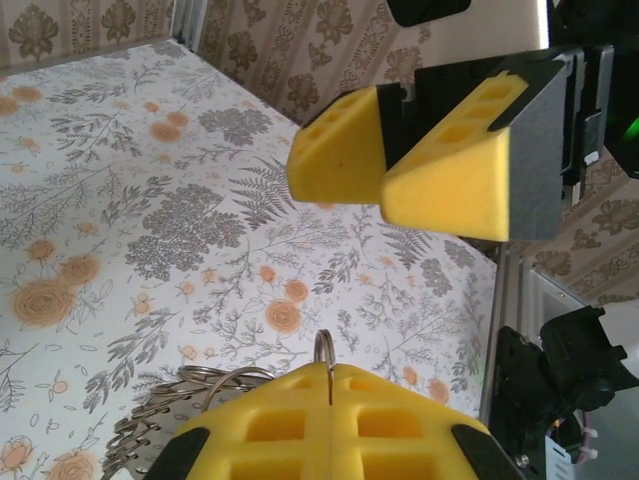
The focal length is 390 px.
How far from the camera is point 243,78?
2.525 ft

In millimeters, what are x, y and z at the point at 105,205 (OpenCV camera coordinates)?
(-236, -38, 419)

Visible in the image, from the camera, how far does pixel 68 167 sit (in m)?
0.430

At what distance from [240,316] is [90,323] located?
135 mm

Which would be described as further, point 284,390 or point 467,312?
point 467,312

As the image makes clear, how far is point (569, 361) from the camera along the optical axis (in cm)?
40.4

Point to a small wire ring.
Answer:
[323, 350]

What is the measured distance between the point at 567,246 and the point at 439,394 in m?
0.408

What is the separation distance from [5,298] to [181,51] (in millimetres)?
524

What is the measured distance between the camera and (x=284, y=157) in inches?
24.03

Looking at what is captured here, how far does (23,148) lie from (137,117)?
0.146m

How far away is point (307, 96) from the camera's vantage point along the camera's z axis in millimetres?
730

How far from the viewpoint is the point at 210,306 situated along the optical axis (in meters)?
0.397

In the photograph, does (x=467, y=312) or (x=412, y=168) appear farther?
(x=467, y=312)

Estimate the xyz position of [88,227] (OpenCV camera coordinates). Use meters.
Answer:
(-0.240, -0.013, 0.394)

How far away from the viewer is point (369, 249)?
0.558 m

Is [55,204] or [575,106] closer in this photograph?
[575,106]

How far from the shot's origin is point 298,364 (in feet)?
1.300
